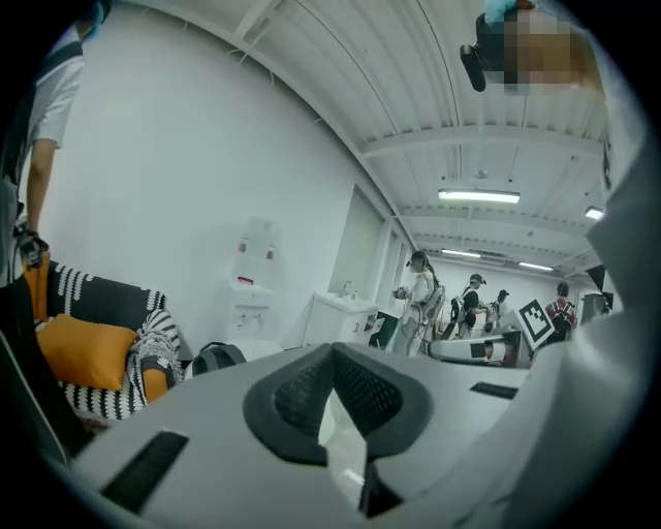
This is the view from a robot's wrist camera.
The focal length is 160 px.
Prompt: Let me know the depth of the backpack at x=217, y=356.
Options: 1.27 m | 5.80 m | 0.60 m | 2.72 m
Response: 0.60 m

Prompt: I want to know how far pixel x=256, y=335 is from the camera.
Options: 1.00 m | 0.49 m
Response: 1.00 m

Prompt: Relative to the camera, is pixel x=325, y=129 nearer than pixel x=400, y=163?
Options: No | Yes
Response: Yes

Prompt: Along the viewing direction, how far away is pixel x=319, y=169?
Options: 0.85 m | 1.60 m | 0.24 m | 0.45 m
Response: 1.60 m

